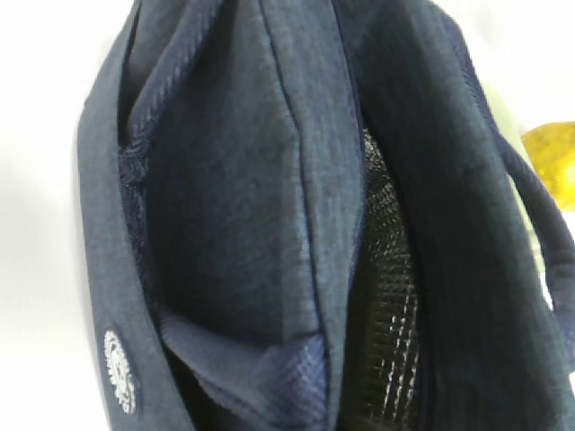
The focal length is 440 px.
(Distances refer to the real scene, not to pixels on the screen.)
pixel (72,21) distance from pixel (13,118): 8.1 centimetres
nearer the camera, pixel (66,312) or pixel (72,21): Pixel (66,312)
pixel (57,158) camera depth: 28.5 centimetres
pixel (61,342) depth from viewpoint: 25.9 centimetres
camera range to pixel (13,118): 28.4 centimetres
closest to lens, pixel (530,64) or pixel (19,314): Pixel (19,314)
3D distance between pixel (66,312) and pixel (57,158): 9.7 centimetres
distance pixel (61,342) to pixel (530,64): 47.1 centimetres
